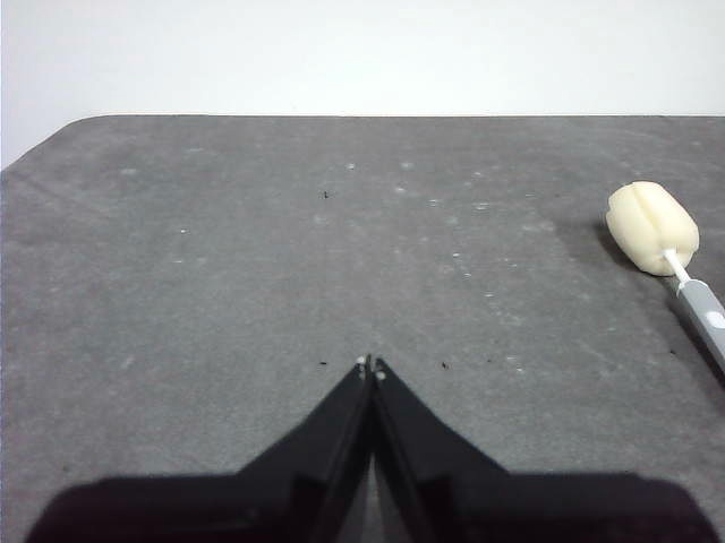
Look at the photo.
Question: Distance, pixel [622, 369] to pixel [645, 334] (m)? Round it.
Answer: Approx. 0.04 m

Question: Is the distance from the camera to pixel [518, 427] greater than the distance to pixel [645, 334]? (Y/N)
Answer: N

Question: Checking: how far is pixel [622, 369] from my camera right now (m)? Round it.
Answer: Approx. 0.31 m

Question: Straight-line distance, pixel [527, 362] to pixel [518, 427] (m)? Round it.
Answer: Approx. 0.05 m

